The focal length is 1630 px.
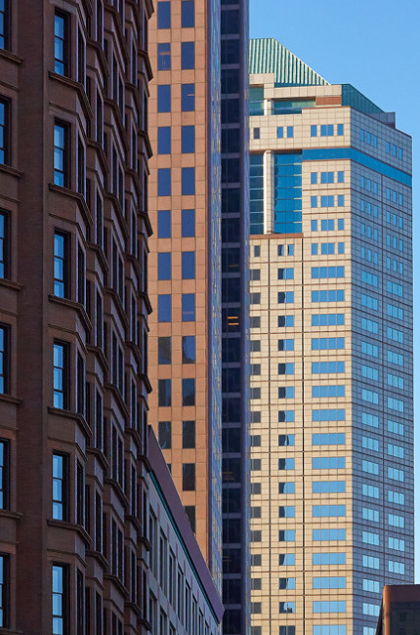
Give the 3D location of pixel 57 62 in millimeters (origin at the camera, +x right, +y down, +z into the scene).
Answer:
(-5288, -8835, 56243)

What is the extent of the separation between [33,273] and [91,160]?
31.8 ft

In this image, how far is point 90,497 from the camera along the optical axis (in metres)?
58.7

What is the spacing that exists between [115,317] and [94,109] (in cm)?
973

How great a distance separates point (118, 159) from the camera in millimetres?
72249

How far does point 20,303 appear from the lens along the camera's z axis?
5290 centimetres

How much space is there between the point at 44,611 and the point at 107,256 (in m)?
20.9

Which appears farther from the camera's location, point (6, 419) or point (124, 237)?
point (124, 237)

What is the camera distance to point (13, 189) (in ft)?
175

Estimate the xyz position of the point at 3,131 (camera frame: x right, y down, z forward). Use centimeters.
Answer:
(-684, -616, 5377)

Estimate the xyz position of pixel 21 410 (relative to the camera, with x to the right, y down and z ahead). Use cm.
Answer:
(-606, 300, 5229)

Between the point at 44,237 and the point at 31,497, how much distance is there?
339 inches

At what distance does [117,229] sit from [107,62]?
7.20m

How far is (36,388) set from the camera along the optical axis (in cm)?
5242

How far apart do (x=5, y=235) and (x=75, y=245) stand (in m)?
3.22

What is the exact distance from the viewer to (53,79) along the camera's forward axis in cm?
5524

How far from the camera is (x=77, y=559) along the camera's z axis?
53029 millimetres

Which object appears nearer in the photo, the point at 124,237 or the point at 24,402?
the point at 24,402

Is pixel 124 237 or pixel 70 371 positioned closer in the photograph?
pixel 70 371

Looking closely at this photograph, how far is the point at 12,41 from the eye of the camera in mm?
54385

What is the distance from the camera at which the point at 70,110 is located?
183 ft
